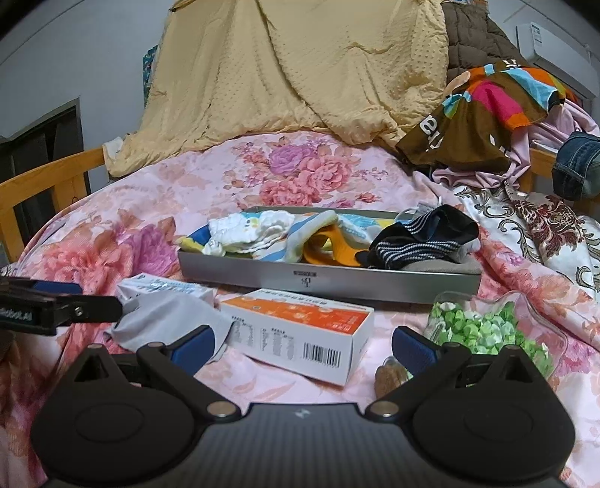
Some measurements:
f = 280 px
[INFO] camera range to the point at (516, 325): 19.7 centimeters
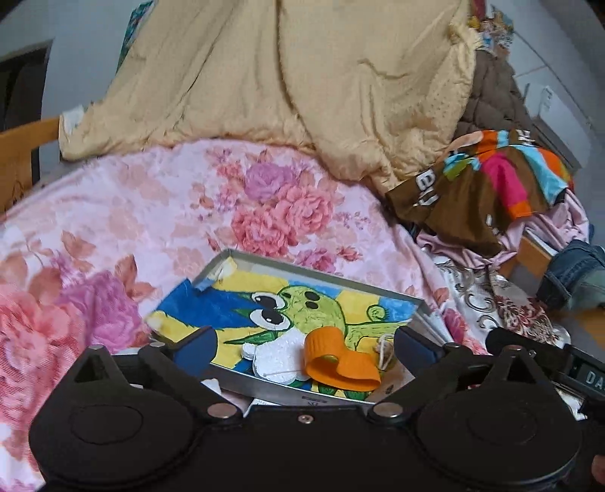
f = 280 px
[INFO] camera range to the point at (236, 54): 67.9 centimeters
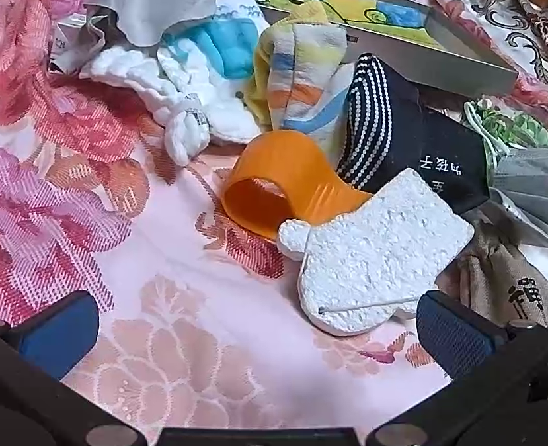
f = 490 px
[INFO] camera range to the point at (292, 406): 18.2 centimeters
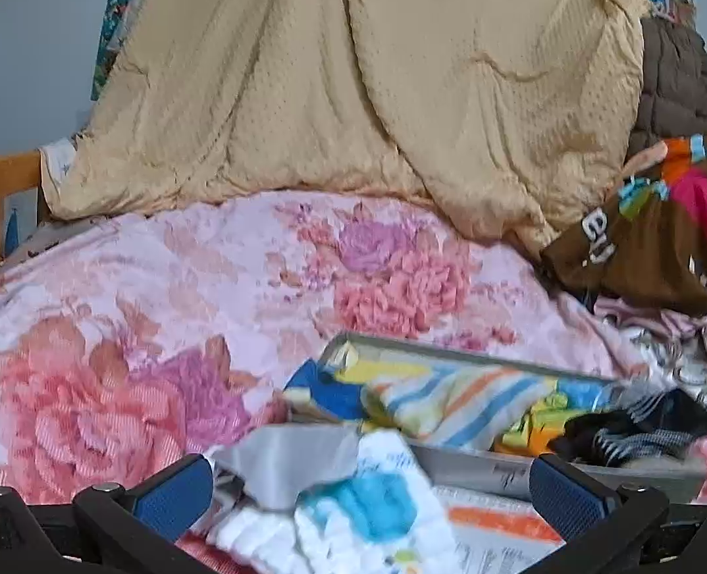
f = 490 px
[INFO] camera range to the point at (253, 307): 62.0 centimeters
